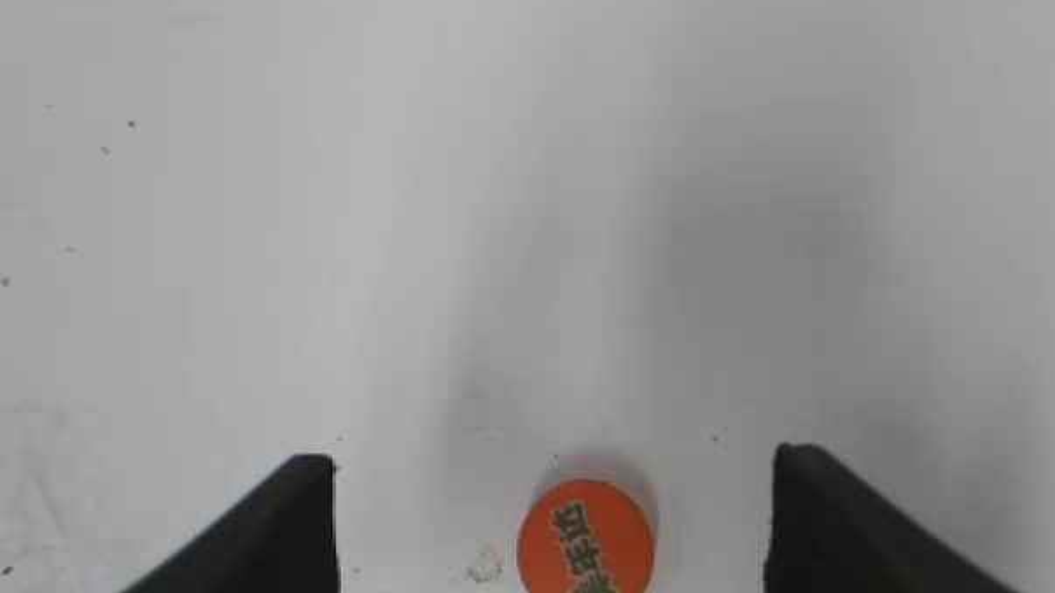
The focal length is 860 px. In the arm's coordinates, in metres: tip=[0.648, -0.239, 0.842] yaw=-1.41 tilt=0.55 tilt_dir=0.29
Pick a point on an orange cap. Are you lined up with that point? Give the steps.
Orange cap: pixel (585, 546)
Where the gripper would land: (570, 496)
Offset right in the picture ≈ 0.003 m
Offset up in the picture ≈ -0.010 m
Picture right, in the arm's axes = (cos(yaw), sin(yaw)) = (cos(-1.41), sin(-1.41)) = (0.160, -0.987)
Picture up, in the arm's axes = (-sin(yaw), cos(yaw)) = (0.987, 0.160)
Move = offset right × picture right + offset up × picture up = 0.003 × (0.160, -0.987) + (-0.010) × (0.987, 0.160) = (-0.009, -0.005) m
Goal = tip + move = (0.648, -0.239) + (-0.009, -0.005) = (0.639, -0.244) m
Length of the move = √((-0.009)² + (-0.005)²) = 0.010 m
Lined up (within 0.02 m)? 0.010 < 0.02, so yes
